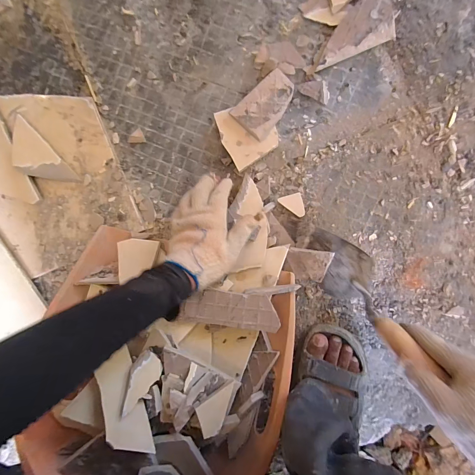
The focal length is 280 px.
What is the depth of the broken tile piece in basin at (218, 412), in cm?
36.7
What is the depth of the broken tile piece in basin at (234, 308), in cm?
42.2
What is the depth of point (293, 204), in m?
0.464
